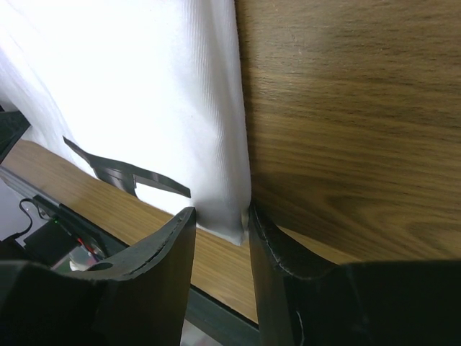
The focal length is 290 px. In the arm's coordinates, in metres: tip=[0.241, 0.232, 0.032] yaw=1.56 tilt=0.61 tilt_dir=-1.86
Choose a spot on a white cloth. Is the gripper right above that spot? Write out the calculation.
White cloth: pixel (133, 79)
Where the gripper would land: (221, 211)
Gap right in the image ≈ -0.043 m
Gap up in the image ≈ 0.063 m
Image right, in the arm's axes = (cos(yaw), sin(yaw)) = (cos(1.56), sin(1.56)) = (0.011, 1.000)
Image up, in the arm's axes = (-sin(yaw), cos(yaw)) = (-1.000, 0.011)
Move = gap right · image right + gap up · image up = -0.043 · (0.011, 1.000) + 0.063 · (-1.000, 0.011) = (-0.063, -0.042) m
Target = tip + move = (0.241, 0.232) + (-0.063, -0.042) = (0.178, 0.190) m
Length of the move = √((-0.063)² + (-0.042)²) = 0.076 m
Lined up (within 0.02 m)? 0.076 ≥ 0.02, so no
